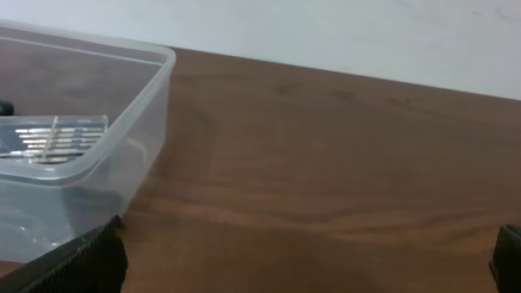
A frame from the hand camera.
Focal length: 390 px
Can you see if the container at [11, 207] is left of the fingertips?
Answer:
Yes
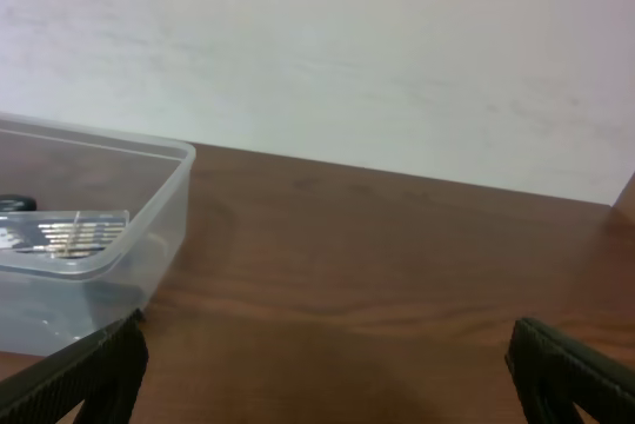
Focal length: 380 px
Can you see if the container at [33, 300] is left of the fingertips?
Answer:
Yes
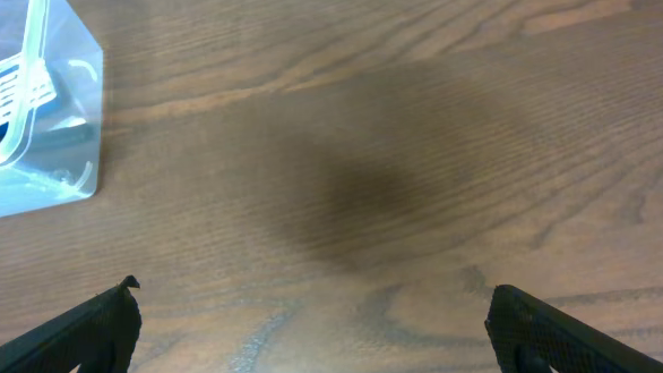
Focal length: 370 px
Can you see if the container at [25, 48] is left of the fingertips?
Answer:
Yes
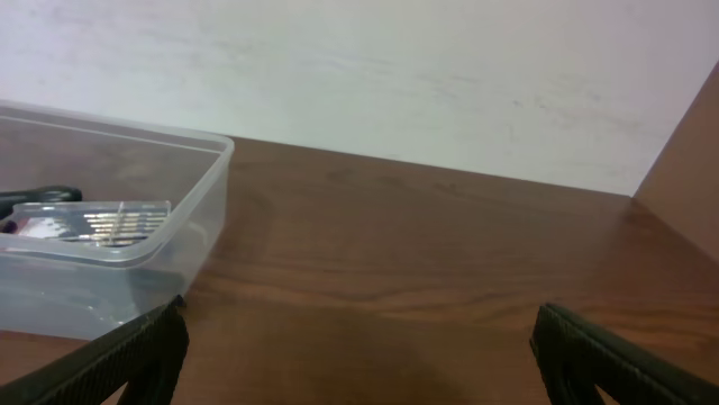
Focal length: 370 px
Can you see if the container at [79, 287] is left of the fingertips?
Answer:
Yes
